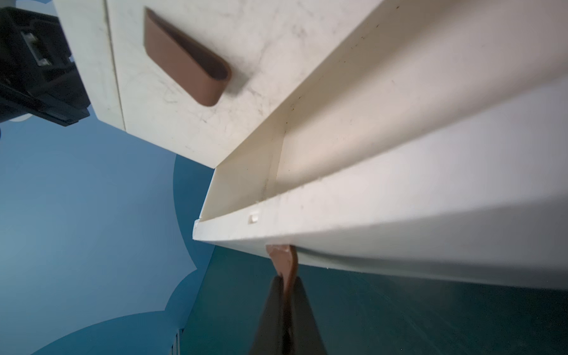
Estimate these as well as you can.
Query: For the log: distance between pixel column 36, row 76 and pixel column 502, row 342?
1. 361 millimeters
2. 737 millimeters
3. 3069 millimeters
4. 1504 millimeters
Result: 1
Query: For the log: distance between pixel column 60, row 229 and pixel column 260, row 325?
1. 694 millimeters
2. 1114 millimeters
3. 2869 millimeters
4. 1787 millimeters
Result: 1
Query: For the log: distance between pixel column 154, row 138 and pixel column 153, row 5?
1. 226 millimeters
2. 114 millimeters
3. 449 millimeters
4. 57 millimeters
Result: 2
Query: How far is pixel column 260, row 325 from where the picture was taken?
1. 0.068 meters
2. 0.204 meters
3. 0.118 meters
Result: 1
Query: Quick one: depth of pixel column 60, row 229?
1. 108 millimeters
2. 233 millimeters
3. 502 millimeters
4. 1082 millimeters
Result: 3
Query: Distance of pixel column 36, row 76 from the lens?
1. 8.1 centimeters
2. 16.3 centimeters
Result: 2
